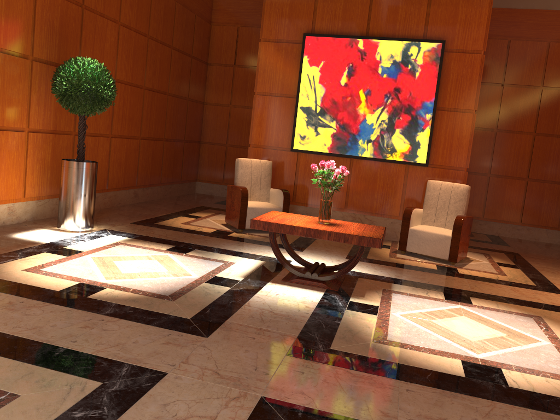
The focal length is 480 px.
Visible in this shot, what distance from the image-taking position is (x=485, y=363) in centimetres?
306

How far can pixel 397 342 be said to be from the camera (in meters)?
3.24

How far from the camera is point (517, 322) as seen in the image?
3.95 m

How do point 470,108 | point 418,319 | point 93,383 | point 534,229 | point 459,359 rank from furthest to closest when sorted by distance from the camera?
point 534,229 > point 470,108 > point 418,319 > point 459,359 > point 93,383

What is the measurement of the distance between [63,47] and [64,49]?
30mm

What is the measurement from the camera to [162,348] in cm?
278

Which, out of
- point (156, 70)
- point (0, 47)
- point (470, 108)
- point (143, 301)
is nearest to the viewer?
point (143, 301)

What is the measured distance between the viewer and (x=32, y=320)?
296cm

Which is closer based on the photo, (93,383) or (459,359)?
(93,383)

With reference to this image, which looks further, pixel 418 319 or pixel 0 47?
pixel 0 47

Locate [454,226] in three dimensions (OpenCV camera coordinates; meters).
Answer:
(2.09, 0.43, 5.81)

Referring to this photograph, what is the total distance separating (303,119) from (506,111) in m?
3.90

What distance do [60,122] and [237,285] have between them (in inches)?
135

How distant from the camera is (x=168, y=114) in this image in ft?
28.1

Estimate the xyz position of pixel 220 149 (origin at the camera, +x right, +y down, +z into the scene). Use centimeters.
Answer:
(-123, -85, 996)

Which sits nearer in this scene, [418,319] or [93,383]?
[93,383]

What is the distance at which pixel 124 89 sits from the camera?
7.20m

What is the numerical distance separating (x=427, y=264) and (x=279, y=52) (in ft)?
12.4

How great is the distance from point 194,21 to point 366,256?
5.76m

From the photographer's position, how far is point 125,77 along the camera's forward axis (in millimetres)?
7179

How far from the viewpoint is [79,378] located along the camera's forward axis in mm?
2355

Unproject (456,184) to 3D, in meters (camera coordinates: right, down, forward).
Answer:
(2.29, -0.08, 6.27)

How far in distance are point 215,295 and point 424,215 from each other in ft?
11.8
